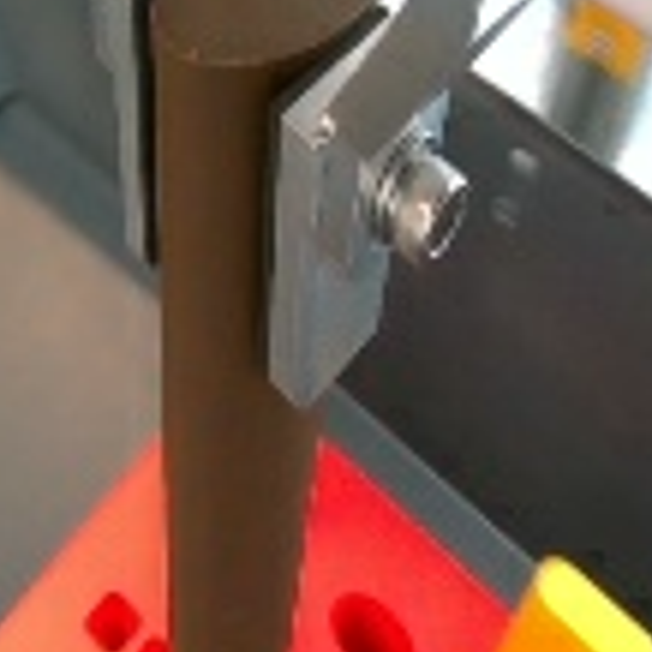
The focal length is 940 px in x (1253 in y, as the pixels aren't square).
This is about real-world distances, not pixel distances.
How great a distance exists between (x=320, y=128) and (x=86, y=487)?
383 millimetres

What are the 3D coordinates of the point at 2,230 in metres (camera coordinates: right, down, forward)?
(-0.193, -0.043, 0.545)

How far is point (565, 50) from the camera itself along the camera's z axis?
46.5 cm

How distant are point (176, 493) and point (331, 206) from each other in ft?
0.239

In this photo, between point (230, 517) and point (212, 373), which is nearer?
point (212, 373)

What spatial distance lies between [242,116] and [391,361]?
0.378 m

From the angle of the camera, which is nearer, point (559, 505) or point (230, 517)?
point (230, 517)

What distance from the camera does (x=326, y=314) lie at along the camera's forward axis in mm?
140

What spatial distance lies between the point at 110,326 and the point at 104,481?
78mm

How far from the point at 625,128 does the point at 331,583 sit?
0.210 meters

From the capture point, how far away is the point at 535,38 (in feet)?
1.620

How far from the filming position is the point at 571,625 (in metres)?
0.303

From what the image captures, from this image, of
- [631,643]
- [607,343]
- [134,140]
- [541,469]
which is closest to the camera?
[134,140]

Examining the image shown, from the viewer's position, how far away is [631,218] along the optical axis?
1.359ft

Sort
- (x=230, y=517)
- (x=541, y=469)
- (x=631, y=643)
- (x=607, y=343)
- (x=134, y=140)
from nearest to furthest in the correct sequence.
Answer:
1. (x=134, y=140)
2. (x=230, y=517)
3. (x=631, y=643)
4. (x=607, y=343)
5. (x=541, y=469)

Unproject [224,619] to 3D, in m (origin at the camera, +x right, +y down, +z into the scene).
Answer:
(-0.022, 0.048, 0.198)

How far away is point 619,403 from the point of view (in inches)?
17.27

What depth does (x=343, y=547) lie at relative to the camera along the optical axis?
0.419 meters

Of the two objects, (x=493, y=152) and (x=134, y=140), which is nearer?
(x=134, y=140)

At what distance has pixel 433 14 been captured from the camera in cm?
11.2

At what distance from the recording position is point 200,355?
154 mm

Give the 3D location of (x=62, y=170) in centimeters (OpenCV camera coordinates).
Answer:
(-16.4, -7.3, 57.4)
